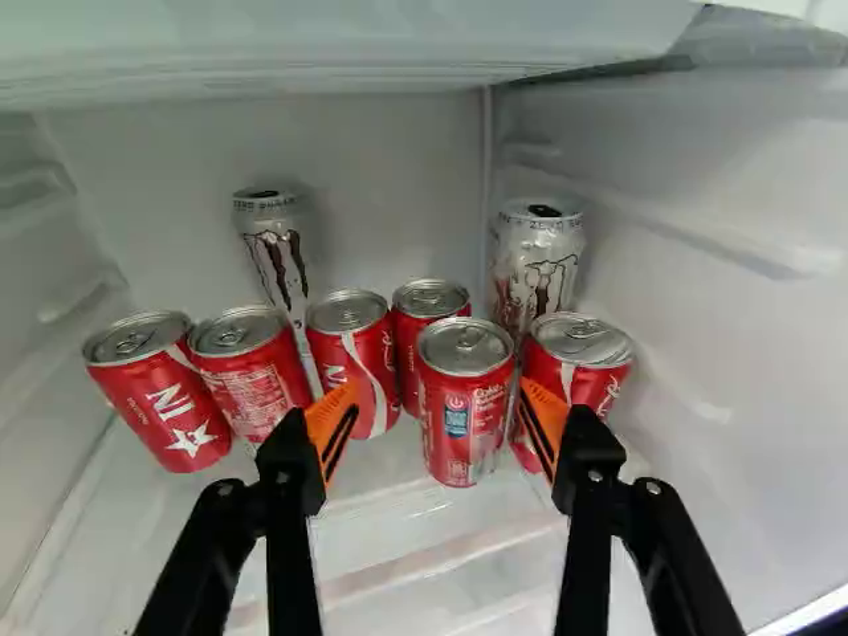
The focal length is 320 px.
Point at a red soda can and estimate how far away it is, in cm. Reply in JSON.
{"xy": [137, 361], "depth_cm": 17.1}
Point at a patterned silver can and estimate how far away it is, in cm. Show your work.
Location: (537, 239)
Opposite edges: (489, 265), (576, 270)
Size in pixels = sqrt((576 - 489)^2 + (270 - 265)^2) = 87 px
Physical size: about 5.9 cm
Depth = focal length * physical size / size in pixels = 320 * 5.9 / 87 = 21.7 cm
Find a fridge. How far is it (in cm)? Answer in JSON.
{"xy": [690, 118], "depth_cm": 15.2}
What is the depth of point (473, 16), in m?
0.072
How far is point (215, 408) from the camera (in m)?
0.209
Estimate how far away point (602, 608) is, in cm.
7.9
